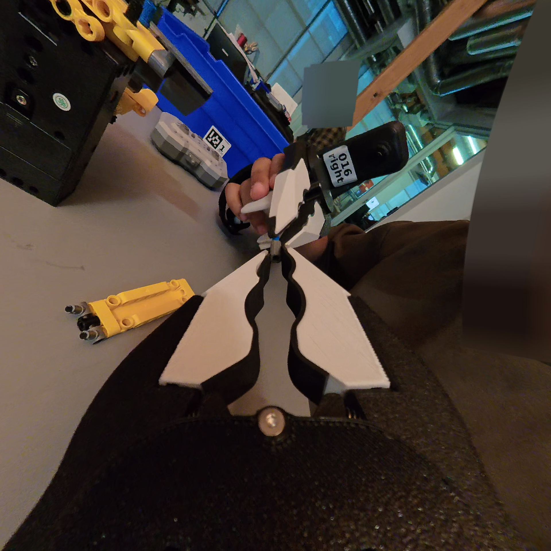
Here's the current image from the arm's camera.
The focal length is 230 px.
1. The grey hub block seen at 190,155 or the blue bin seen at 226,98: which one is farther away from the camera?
blue bin
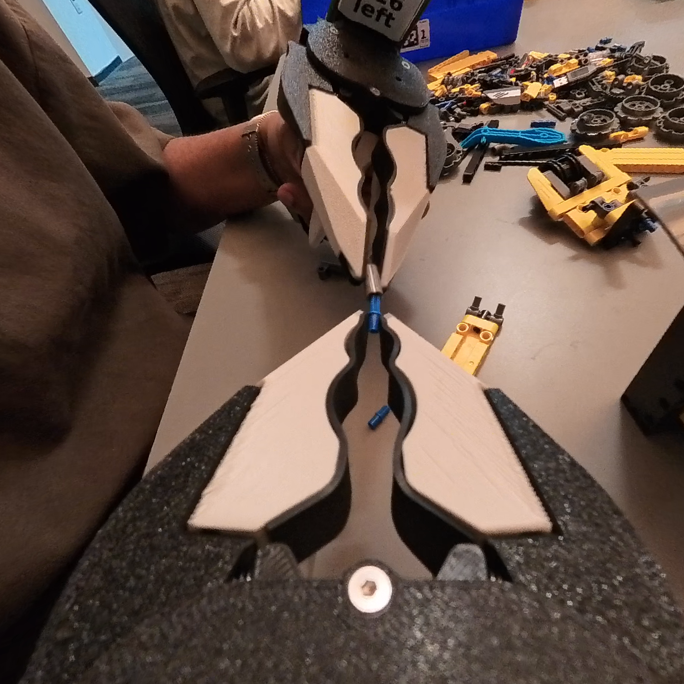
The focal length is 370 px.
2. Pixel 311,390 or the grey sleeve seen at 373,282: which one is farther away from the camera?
grey sleeve seen at 373,282
